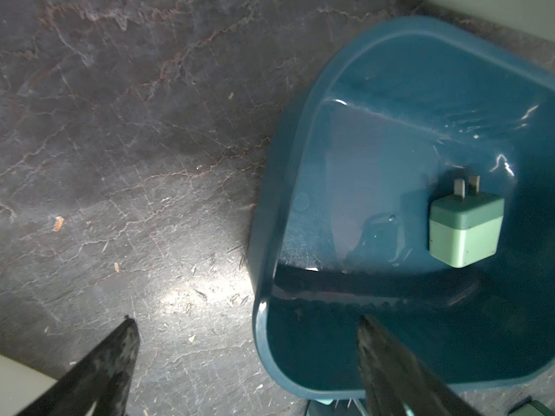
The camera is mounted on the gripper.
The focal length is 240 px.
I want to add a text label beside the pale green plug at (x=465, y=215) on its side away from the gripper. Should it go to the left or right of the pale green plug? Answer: Right.
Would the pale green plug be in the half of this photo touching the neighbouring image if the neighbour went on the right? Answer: Yes.
